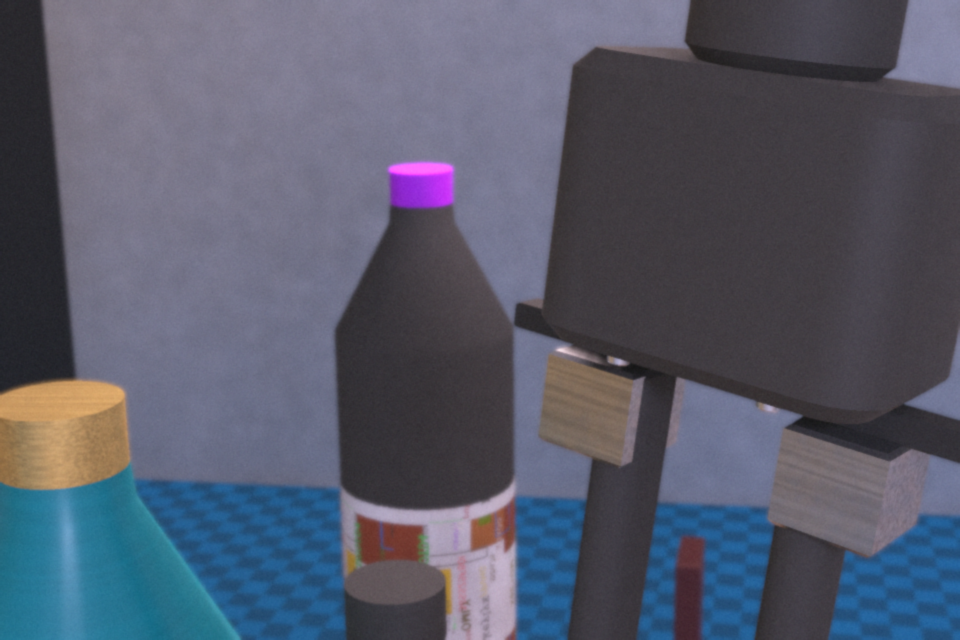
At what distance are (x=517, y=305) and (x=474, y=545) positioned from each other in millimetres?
365

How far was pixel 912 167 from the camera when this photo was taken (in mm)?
238

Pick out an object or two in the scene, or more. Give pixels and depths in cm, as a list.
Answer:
- bottle (430,410): 63.8 cm

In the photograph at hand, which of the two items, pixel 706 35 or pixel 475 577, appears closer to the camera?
pixel 706 35

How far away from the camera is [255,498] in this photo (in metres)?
3.366

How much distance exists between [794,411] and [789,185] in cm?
4.2

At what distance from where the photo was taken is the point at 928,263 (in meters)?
0.249

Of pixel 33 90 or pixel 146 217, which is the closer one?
pixel 33 90

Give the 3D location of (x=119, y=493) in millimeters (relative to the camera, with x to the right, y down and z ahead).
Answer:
(-82, 40, 313)

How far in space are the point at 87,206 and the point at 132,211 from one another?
11.4 cm

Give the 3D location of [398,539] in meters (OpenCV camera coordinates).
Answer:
(-0.039, 0.105, 0.656)

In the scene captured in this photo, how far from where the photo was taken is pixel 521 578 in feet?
9.561

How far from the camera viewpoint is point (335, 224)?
3.255 metres

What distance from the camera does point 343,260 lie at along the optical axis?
3.274 metres

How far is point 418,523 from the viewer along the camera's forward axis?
25.68 inches

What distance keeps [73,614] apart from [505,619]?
0.411 m

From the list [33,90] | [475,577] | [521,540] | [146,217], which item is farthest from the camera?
[146,217]

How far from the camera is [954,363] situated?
3.125 meters
